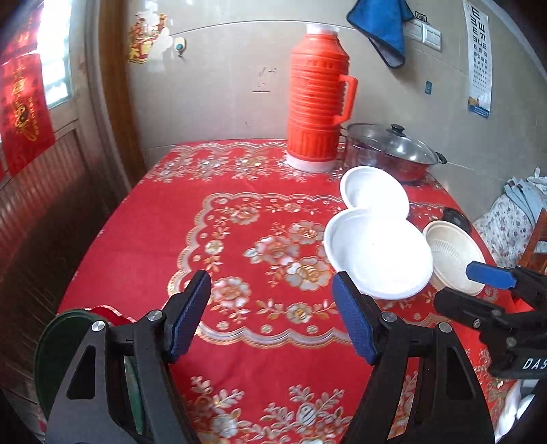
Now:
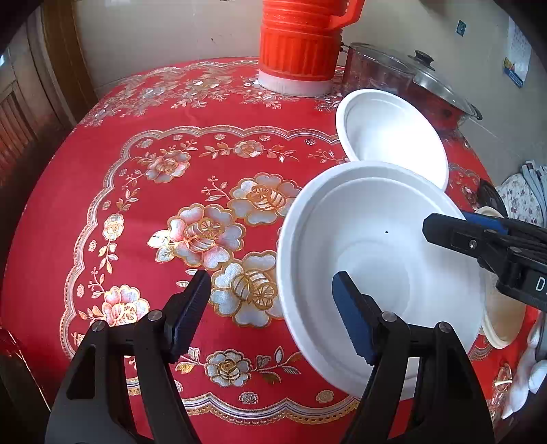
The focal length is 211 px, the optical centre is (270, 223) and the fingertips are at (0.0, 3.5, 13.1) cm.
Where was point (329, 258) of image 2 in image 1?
[343, 257]
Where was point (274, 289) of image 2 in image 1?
[318, 272]
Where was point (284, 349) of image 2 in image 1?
[328, 300]
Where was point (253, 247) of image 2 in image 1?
[305, 255]
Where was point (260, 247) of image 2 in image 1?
[308, 254]
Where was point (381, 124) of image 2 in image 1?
[367, 186]
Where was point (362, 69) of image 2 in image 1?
[354, 153]
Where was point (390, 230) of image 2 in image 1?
[375, 243]
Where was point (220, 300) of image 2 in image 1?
[291, 279]
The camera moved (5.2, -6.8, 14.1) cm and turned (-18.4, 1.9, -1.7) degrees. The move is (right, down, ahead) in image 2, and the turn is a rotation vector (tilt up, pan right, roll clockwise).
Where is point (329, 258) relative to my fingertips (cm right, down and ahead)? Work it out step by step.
In image 1: (343, 257)
Lens distortion: small
With the camera's turn undone = (343, 257) rotated by (18.4, -1.9, 1.7) degrees = (335, 191)
Parallax in y = 191 - 258 = -67 px
Pixels from centre = 191 - 223 = -32 px
Depth = (focal length * move down - pixels from centre * move ahead) / parallax = (211 * (-6.8) - (-32) * 14.1) / (-67) = (-1434.8 - (-451.2)) / (-67) = -983.6 / (-67) = 14.7 cm
Right of the camera = (x - centre x) * depth / focal length = (329 - 270) * 14.7 / 211 = 4.1 cm
Down from the camera = (y - centre y) * depth / focal length = (258 - 223) * 14.7 / 211 = 2.4 cm
From the fingertips = (right, down, depth) - fingertips = (4.1, 2.4, 14.7) - (0.0, 3.5, 13.1) = (4.1, -1.1, 1.6) cm
If I closed now, would that point be between the fingertips? no
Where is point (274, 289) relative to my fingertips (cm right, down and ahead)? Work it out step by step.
In image 1: (318, 272)
Lens distortion: small
With the camera's turn undone = (318, 272) rotated by (18.4, -1.9, 1.7) degrees = (309, 204)
Parallax in y = 204 - 289 = -85 px
Pixels from centre = 204 - 223 = -19 px
Depth = (focal length * move down - pixels from centre * move ahead) / parallax = (211 * (-6.8) - (-19) * 14.1) / (-85) = (-1434.8 - (-267.9)) / (-85) = -1166.9 / (-85) = 13.7 cm
Right of the camera ~ 0.2 cm
Down from the camera ~ 4.4 cm
From the fingertips = (right, down, depth) - fingertips = (0.2, 4.4, 13.7) - (0.0, 3.5, 13.1) = (0.2, 0.9, 0.6) cm
If I closed now, would that point be between the fingertips? maybe
